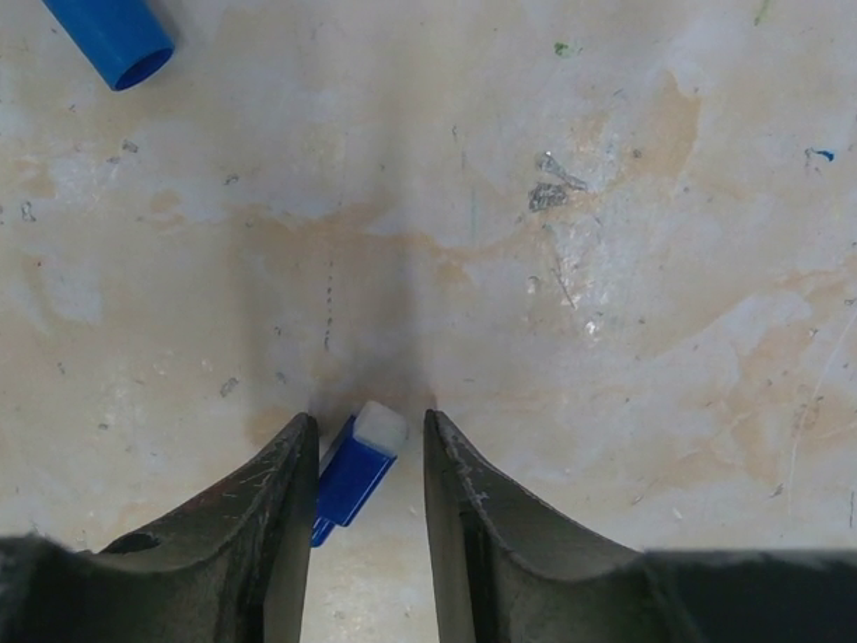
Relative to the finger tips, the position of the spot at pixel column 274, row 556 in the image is lower.
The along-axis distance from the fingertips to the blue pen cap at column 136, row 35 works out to 3 cm.
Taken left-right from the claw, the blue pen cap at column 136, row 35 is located 4 cm left.
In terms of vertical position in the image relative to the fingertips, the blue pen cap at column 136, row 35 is further up.
